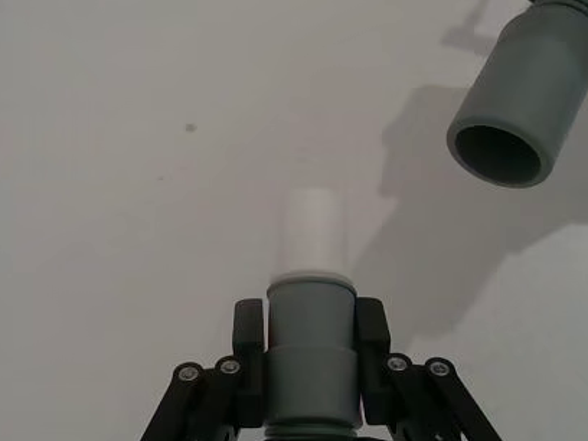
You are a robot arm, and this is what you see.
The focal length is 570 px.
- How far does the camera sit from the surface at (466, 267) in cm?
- Depth: 23 centimetres.
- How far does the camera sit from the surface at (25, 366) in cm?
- Depth: 23 centimetres.
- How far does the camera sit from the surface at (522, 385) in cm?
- Depth: 21 centimetres.
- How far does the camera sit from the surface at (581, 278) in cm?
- Depth: 23 centimetres.
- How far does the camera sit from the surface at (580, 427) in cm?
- Depth: 20 centimetres.
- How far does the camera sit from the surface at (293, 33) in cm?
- Depth: 30 centimetres.
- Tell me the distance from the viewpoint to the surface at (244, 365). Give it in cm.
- 14 centimetres, roughly.
